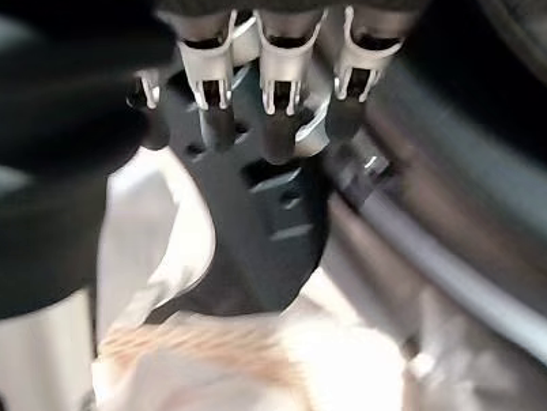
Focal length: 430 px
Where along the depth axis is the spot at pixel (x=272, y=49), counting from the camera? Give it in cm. I'd estimate 14.8 centimeters.
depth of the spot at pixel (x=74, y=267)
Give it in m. About 0.072 meters from the camera.
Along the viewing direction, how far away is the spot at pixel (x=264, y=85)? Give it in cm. Depth: 16.7 centimeters.
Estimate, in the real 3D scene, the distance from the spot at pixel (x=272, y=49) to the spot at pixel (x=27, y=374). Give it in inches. Roughly 4.7 inches.
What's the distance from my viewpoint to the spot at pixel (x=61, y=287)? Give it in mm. Somewhere near 73 millimeters.
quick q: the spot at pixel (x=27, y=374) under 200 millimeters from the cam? yes
